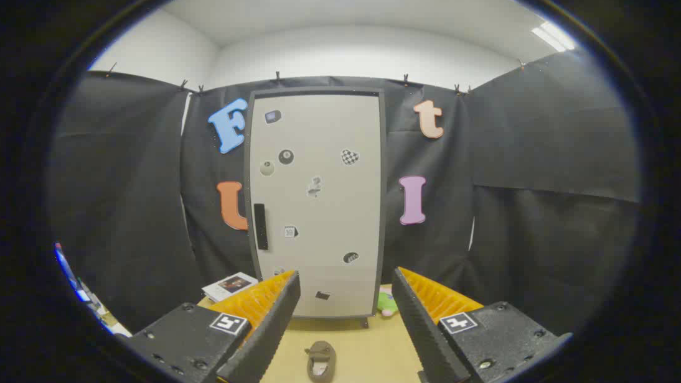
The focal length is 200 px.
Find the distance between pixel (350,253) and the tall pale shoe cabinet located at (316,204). 18.8cm
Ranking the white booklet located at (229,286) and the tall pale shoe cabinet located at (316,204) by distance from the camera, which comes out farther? the white booklet
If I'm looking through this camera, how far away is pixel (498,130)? 96.7cm
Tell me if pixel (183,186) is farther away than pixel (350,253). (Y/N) Y
